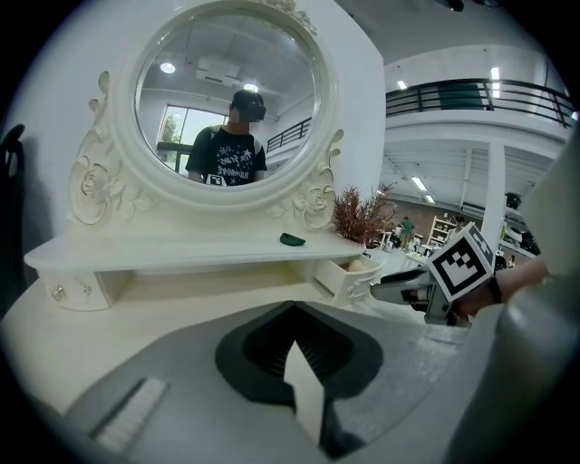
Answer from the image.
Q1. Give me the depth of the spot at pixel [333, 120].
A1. 31 centimetres

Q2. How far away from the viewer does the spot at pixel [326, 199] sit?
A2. 39 centimetres

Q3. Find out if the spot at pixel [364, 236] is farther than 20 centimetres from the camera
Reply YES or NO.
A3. YES

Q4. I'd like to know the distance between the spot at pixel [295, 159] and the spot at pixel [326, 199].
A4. 15 centimetres

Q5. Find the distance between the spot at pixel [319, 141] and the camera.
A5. 31 centimetres

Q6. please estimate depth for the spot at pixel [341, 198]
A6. 40 centimetres

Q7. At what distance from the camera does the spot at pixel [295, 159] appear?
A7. 30 centimetres

